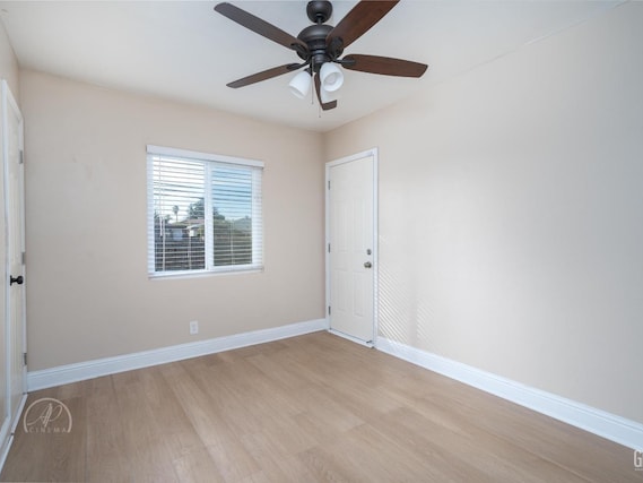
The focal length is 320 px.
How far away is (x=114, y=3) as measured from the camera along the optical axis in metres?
1.86

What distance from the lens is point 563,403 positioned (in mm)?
2196

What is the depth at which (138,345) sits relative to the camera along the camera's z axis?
119 inches

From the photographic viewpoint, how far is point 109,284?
2880 millimetres

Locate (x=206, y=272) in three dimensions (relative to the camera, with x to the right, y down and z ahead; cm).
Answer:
(-123, 32, 343)

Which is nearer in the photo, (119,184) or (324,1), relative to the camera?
(324,1)

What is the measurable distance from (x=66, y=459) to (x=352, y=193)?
330cm

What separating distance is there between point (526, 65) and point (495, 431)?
2.51m

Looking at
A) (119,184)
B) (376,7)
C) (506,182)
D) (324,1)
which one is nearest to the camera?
(376,7)

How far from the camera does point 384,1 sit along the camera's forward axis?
132 cm

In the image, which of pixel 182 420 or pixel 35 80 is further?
pixel 35 80

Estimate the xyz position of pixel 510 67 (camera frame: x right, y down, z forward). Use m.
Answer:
(1.40, -1.29, 2.43)

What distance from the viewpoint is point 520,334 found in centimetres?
242

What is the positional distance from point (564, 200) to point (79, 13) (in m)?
3.28

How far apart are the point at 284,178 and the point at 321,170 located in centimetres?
58

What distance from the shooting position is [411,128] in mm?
3182

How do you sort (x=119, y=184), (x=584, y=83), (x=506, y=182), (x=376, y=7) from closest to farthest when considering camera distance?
(x=376, y=7)
(x=584, y=83)
(x=506, y=182)
(x=119, y=184)

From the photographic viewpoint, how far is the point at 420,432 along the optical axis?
2057 millimetres

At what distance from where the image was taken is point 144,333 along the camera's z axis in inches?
120

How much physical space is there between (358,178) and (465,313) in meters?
1.88

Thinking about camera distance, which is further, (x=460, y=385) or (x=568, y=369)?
(x=460, y=385)

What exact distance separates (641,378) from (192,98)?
399cm

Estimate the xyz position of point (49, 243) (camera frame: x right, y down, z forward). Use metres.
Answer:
(-2.24, 0.02, 2.63)
